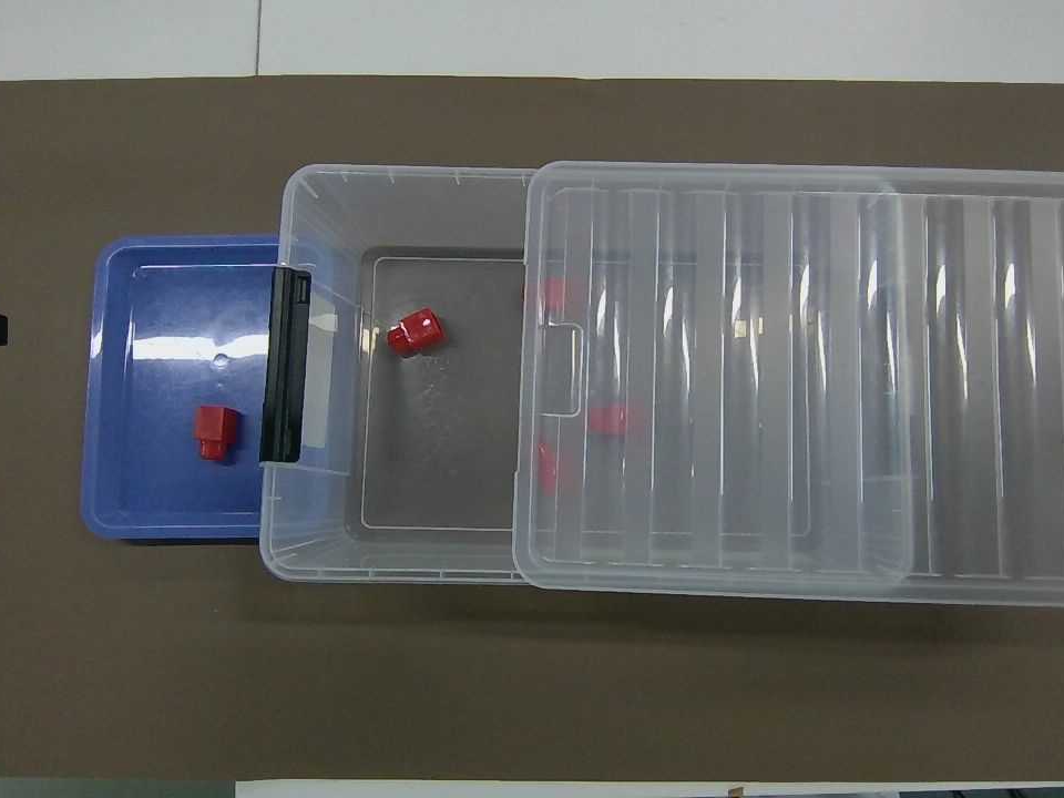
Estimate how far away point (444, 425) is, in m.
0.852
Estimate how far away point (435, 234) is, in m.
0.881
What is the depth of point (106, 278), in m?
0.845
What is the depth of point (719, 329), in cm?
68.7
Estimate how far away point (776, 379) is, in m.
0.681
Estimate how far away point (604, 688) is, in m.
0.818
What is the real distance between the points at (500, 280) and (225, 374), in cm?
32.5
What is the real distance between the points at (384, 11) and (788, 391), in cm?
66.6
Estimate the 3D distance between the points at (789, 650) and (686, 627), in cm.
11.3
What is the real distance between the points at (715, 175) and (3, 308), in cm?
81.5
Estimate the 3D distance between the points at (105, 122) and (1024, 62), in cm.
109.1
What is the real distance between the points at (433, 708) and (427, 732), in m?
0.025
